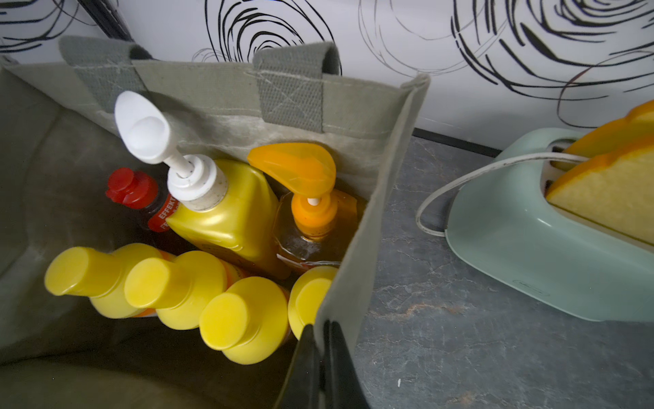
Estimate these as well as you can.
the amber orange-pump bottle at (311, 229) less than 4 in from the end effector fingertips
Yes.
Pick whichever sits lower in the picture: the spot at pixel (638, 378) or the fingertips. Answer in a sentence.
The spot at pixel (638, 378) is lower in the picture.
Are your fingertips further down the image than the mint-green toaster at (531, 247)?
Yes.
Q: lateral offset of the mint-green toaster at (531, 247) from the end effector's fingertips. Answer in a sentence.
The lateral shift required before the jaws line up with the mint-green toaster at (531, 247) is 8.7 in right.
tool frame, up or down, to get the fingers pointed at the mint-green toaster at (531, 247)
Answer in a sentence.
To aim directly at the mint-green toaster at (531, 247), the end effector must shift, in its own frame, down.
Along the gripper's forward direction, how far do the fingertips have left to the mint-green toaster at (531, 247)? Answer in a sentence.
Ignoring sideways offset, the mint-green toaster at (531, 247) is ahead of the fingertips along the gripper's pointing direction by 5.3 in.
